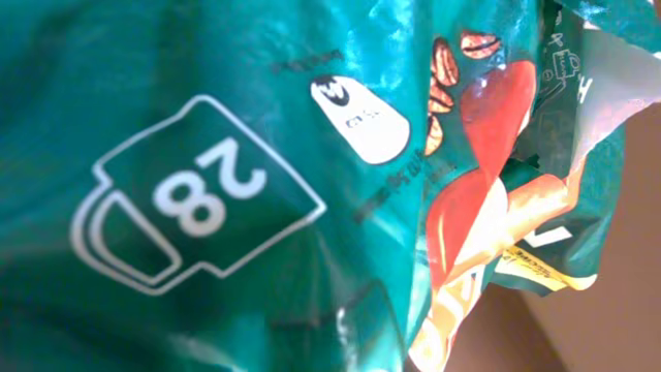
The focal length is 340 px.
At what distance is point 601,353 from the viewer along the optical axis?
1.571 ft

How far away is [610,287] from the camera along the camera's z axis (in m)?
0.45

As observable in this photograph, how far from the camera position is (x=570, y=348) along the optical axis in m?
0.52

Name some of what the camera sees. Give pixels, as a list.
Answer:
- teal coffee packet [208, 186]

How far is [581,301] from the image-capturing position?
1.589 feet

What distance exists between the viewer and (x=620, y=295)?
440mm

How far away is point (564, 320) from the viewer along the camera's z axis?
1.691 ft

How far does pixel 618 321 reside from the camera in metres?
0.45
